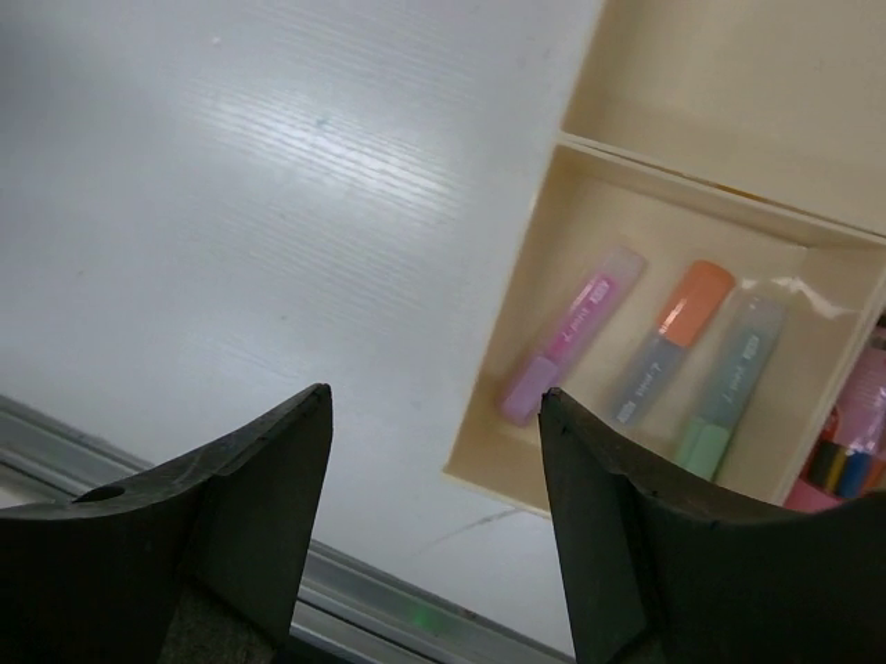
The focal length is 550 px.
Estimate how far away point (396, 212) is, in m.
0.318
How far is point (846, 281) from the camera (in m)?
0.244
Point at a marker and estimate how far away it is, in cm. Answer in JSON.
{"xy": [706, 284], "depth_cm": 28.3}
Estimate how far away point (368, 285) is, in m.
0.328
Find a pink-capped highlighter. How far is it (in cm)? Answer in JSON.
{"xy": [616, 275], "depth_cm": 29.6}
